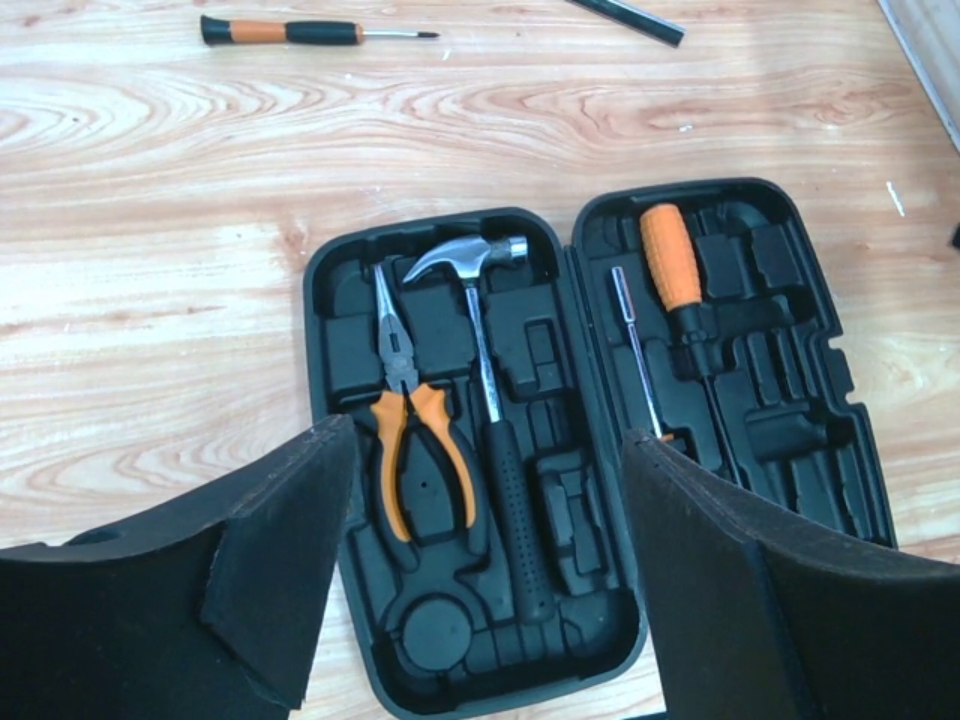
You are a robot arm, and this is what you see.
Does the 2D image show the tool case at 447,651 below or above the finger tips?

In the 2D image, the tool case at 447,651 is below the finger tips.

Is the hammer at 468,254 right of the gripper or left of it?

I'd say left.

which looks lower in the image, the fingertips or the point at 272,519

In the image, the point at 272,519 appears lower than the fingertips.

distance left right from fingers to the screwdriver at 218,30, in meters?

0.168 m to the left or so.

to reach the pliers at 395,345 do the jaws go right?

no

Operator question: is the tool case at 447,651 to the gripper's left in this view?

yes

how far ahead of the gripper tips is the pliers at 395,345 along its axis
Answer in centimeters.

Roughly 12.9 cm ahead of the tips.

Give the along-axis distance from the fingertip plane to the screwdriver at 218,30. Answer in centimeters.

Close to 29.1 cm.

